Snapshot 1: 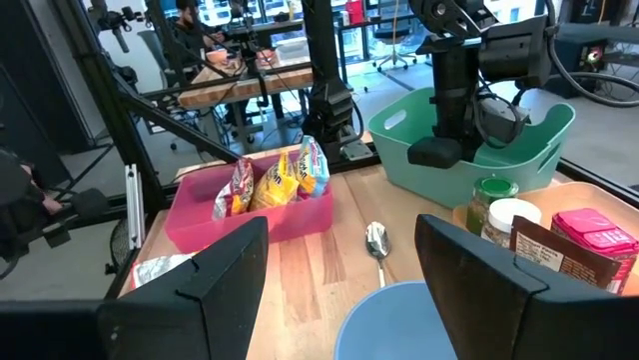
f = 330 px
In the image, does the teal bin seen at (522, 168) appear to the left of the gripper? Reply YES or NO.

NO.

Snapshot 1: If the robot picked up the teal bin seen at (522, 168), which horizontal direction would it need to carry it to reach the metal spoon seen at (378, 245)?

Left.

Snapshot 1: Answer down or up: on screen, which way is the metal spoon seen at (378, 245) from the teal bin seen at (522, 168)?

Down.

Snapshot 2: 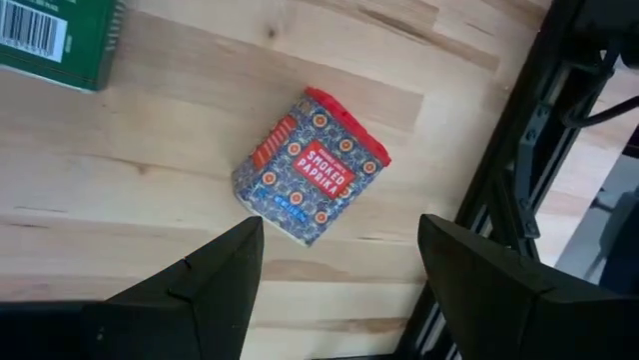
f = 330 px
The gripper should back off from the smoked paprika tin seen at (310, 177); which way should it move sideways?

Right.

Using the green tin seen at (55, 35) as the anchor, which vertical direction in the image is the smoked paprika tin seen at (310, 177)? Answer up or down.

Down.

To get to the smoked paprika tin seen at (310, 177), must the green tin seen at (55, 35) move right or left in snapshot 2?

Right.

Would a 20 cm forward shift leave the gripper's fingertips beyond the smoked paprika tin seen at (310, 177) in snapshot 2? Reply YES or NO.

YES.

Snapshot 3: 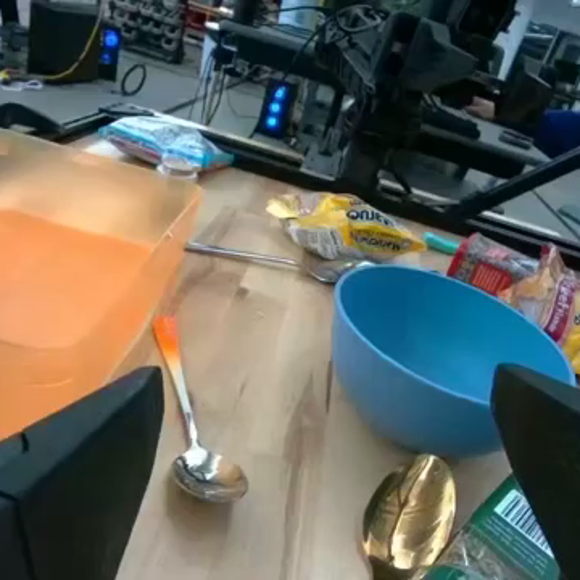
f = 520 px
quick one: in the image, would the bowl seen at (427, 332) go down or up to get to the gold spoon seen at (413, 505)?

Down.

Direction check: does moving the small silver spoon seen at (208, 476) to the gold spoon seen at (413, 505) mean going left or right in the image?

Right.

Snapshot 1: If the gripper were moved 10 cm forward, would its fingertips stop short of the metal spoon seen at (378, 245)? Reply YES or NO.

YES.

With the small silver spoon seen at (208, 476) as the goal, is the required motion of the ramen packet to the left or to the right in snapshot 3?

Left.

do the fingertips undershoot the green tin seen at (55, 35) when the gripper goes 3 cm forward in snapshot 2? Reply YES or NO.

YES.

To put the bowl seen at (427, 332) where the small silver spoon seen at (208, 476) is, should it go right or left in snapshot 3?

Left.

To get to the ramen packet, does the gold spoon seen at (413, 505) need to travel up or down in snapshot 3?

Up.

